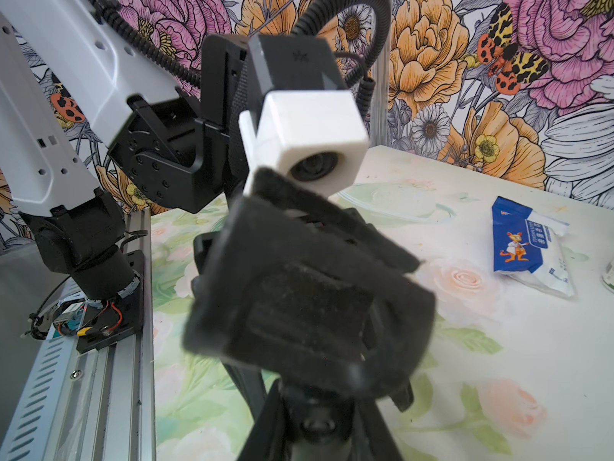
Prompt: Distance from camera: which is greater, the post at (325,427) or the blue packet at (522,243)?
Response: The blue packet lies farther out.

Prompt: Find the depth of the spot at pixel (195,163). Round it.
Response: I'd estimate 19 centimetres.

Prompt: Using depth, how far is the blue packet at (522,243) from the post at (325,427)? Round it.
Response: It comes to 37 centimetres.

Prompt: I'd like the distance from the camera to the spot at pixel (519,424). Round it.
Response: It's roughly 19 centimetres from the lens.

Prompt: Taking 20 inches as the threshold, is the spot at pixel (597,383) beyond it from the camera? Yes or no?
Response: No

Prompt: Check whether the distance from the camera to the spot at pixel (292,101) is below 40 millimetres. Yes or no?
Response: No

